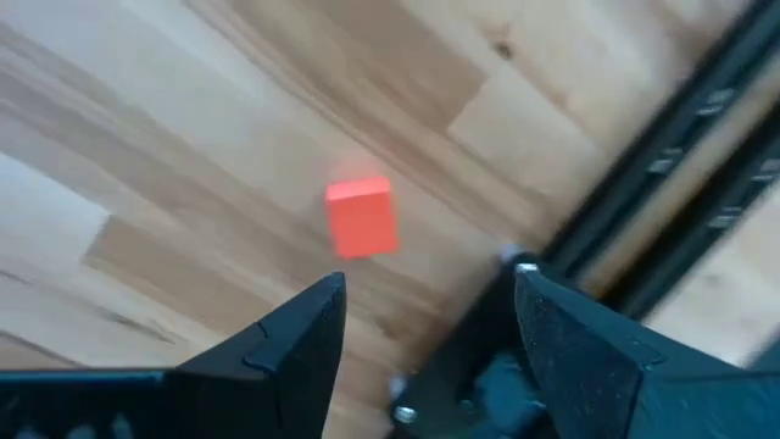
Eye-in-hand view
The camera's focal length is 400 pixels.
Query: Am I, at my fingertips, closer than 10 centimetres to the red block at 363,218?
Result: Yes.
